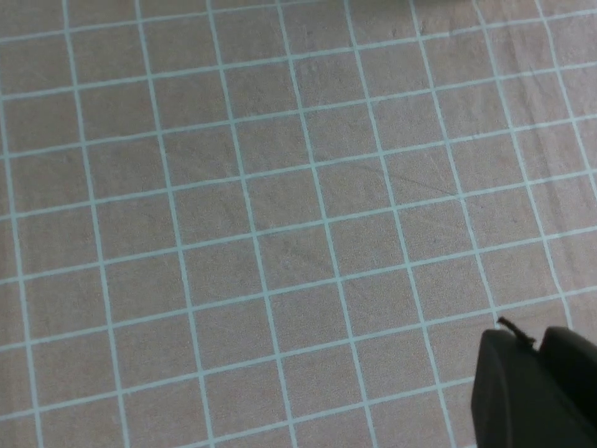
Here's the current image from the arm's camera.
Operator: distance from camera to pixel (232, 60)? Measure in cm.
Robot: Maybe 40.0 centimeters.
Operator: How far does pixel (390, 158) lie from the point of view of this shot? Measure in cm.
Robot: 39.5 centimeters, roughly.
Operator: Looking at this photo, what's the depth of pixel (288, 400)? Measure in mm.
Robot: 350 millimeters.
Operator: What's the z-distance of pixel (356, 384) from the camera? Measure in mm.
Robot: Around 356 millimeters.
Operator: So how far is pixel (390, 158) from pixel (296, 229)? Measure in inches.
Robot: It's about 3.3 inches.
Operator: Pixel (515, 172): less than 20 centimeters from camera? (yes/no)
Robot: no
